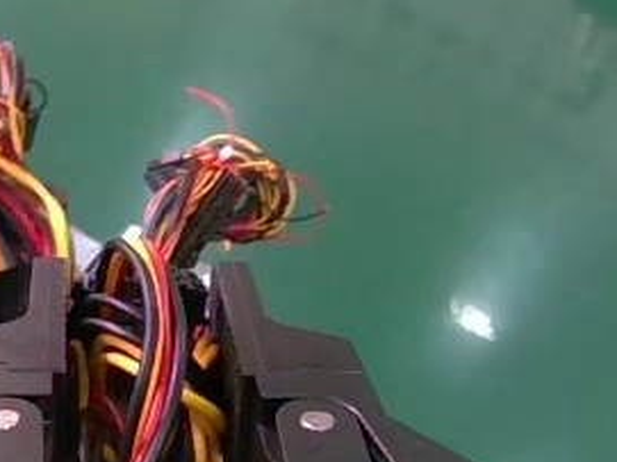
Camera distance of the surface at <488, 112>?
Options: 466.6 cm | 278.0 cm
278.0 cm
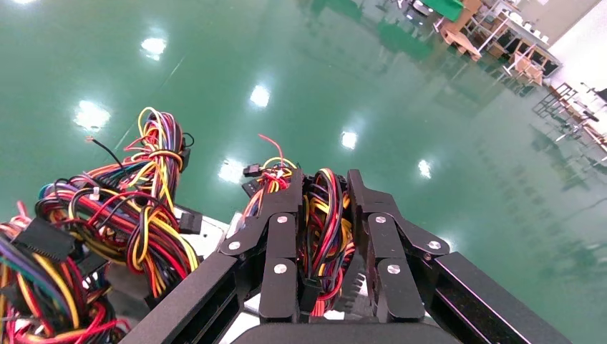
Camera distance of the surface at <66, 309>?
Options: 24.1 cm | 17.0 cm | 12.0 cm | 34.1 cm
17.0 cm
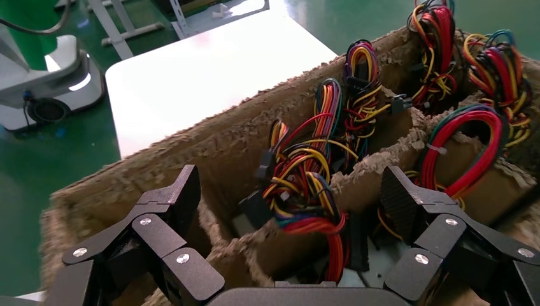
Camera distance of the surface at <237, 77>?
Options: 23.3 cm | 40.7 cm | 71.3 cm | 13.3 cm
71.3 cm
